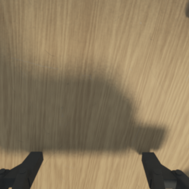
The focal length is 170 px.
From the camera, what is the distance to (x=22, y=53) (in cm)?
12.1

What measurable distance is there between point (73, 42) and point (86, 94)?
3.9 centimetres

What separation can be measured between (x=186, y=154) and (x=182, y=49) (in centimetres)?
9.1

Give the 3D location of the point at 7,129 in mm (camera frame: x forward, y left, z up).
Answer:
(143, 73, -30)

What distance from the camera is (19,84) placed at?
0.423 feet

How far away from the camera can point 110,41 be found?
11.5cm

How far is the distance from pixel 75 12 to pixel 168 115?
10.3 centimetres

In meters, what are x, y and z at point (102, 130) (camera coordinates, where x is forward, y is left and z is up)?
(0.139, -0.007, -0.030)

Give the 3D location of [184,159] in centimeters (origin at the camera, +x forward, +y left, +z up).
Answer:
(14.5, -8.0, -5.8)

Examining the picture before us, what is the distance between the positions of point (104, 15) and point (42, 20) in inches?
1.63

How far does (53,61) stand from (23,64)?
2.2 centimetres

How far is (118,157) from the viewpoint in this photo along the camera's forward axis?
0.147 meters

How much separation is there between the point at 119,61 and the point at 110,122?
0.164 feet

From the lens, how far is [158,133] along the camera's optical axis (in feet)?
0.450

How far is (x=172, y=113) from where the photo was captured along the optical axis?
130 millimetres

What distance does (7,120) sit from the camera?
0.140 m

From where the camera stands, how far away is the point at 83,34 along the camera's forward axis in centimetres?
11.4

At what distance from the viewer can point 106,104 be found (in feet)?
0.428
